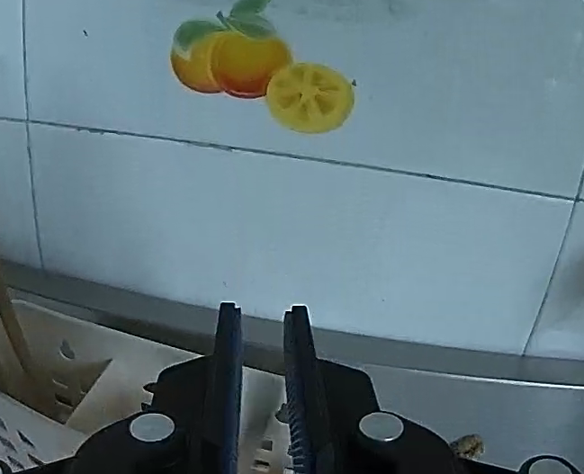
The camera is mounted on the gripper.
Find how much deeper the point at (89,89) is than the point at (358,387) in this image.
Relative to the camera, the point at (89,89) is deeper than the point at (358,387) by 20.6cm.
What depth would a depth sensor at the camera report for the point at (436,63)?
Relative to the camera, the point at (436,63) sits at a depth of 26.3cm.
what is distance of the point at (127,448) to the camera
The point at (127,448) sits 7.3cm from the camera.
From the camera, how far is the point at (472,88)?
The depth at the point at (472,88) is 26.5cm.
Is it more than 10cm from the camera to the point at (78,19)? True or false?
True
